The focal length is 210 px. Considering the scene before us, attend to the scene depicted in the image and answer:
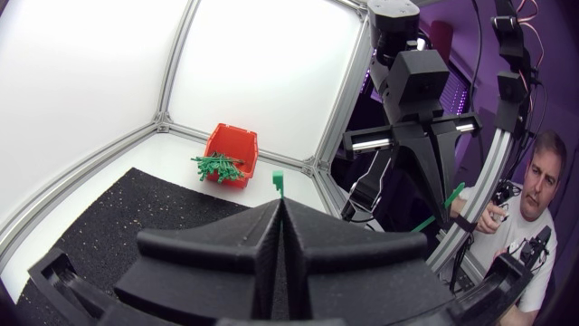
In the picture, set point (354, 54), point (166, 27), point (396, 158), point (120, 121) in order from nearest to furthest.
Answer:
point (396, 158) → point (120, 121) → point (166, 27) → point (354, 54)

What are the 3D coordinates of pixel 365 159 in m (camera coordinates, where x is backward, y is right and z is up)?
(-1.057, 0.464, -0.064)

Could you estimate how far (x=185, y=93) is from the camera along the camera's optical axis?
0.76 meters

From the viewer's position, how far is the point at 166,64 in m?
0.69

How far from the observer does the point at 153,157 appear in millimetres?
563

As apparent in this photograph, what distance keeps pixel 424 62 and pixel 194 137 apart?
0.82 metres

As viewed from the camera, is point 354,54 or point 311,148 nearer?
point 354,54

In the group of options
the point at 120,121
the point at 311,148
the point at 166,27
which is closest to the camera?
the point at 120,121

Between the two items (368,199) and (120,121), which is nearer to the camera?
(368,199)

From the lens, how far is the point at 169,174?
20.33 inches

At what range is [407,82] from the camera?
13.8 cm

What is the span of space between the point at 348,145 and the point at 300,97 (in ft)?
2.15

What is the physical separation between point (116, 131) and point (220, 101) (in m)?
0.42

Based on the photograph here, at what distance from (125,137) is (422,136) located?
737 millimetres

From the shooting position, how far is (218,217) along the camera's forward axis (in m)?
0.42

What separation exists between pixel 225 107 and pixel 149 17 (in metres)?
0.47

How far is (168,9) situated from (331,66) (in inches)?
26.41

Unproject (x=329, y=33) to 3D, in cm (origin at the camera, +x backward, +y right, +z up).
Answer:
(-73.0, 19.9, 47.0)

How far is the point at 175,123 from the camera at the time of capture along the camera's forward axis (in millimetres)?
791

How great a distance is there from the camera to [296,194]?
671mm

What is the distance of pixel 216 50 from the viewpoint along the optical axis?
71.7 centimetres

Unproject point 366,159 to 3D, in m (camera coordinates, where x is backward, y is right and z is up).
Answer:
(-1.052, 0.468, -0.064)
